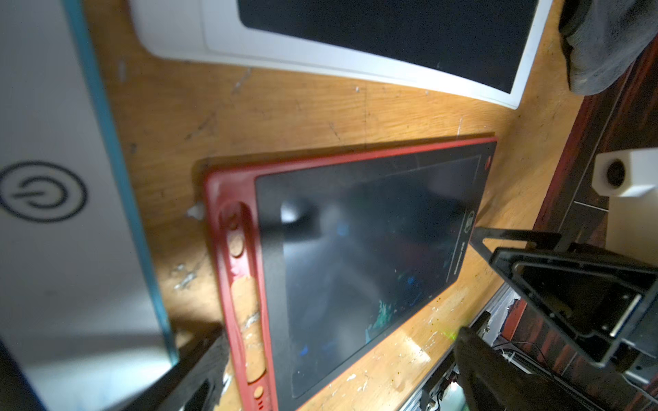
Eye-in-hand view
What's the distance to the surface at <353, 225> from the camera position? Answer in cm. Round it. Answer in a sentence.
=> From the look of it, the surface at <353, 225> is 12 centimeters from the camera.
So how far away from us is the surface at <432, 199> in this picture? Answer in cm. Round it. Answer in a sentence.
=> The picture puts the surface at <432, 199> at a depth of 16 centimeters.
Work out which of the surface at <342, 238> and the surface at <484, 102> is closer to the camera. Answer in a sentence.
=> From the camera's viewpoint, the closer of the surface at <342, 238> and the surface at <484, 102> is the surface at <342, 238>.
How far is the surface at <474, 83> from where the picture was taken? Answer in cm. Round it. Answer in a sentence.
=> From the look of it, the surface at <474, 83> is 14 centimeters from the camera.
Of the surface at <475, 209> and the surface at <416, 90>, which sits deeper in the scene? Answer in a sentence.
=> In this photo, of the surface at <475, 209> and the surface at <416, 90>, the more distant one is the surface at <475, 209>.
The surface at <484, 102> and the surface at <416, 90>: distance? Answer in cm. Round it. Answer in a sentence.
=> Measured point to point, the surface at <484, 102> and the surface at <416, 90> are 8 centimeters apart.
Could you work out the distance between the surface at <342, 238> and the surface at <432, 199>? Answer in cm. Round it. Answer in a sentence.
=> The surface at <342, 238> and the surface at <432, 199> sit about 8 centimeters from each other.
